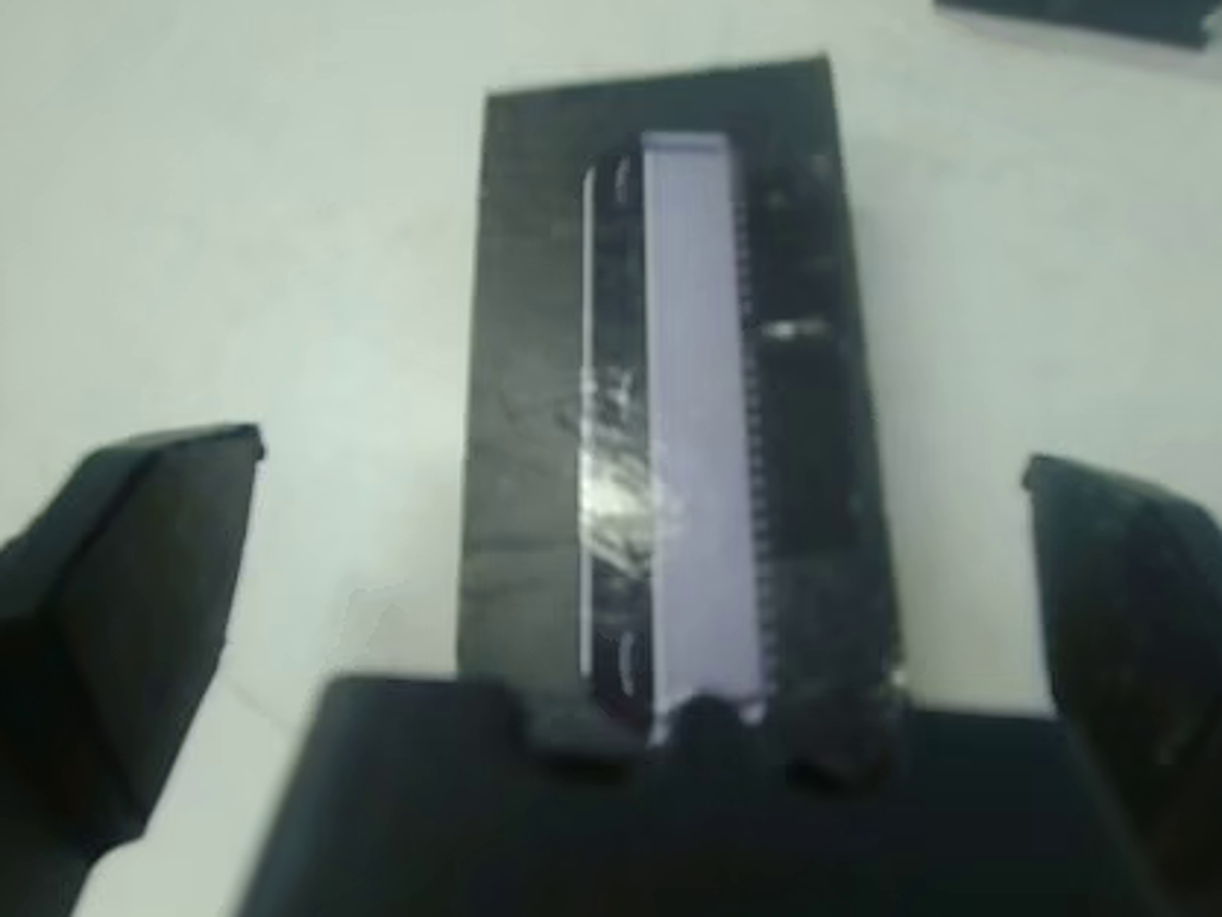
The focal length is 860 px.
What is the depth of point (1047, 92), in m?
0.158
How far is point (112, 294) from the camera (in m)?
0.172
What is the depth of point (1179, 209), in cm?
14.6
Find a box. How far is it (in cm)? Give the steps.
Location: (675, 522)
Endpoints: (470, 418), (871, 418)
Size in the image = 871 - 470 = 401 px
Actual size ~ 5.4 cm
Distance = focal length * actual size / size in the image = 860 * 5.4 / 401 = 11.6 cm
